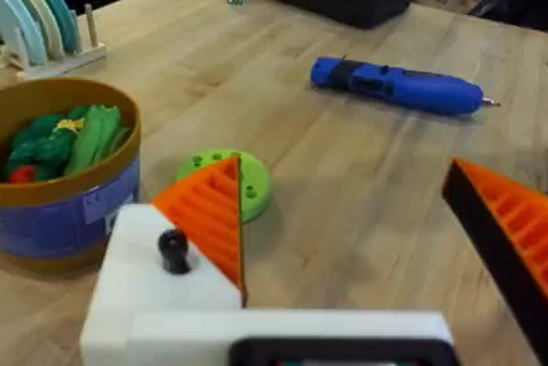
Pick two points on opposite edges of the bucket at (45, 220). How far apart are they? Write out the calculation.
True span ≈ 15.5 cm
Edge pixels: (37, 80), (37, 270)
Span in pixels = 270 − 80 = 190 px
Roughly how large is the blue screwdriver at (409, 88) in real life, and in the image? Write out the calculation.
True span ≈ 25.0 cm
Edge pixels: (311, 72), (498, 103)
Span in pixels = √((498 − 311)² + (103 − 72)²) = 190 px
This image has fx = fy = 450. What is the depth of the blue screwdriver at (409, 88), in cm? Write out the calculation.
Distance = focal length × true span / span in pixels = 450 × 25.0 / 190 = 59.2 cm
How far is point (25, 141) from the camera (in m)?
0.36
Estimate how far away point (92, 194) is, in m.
0.30
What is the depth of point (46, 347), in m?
0.30
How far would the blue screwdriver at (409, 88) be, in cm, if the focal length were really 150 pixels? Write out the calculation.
Distance = focal length × true span / span in pixels = 150 × 25.0 / 190 = 19.7 cm
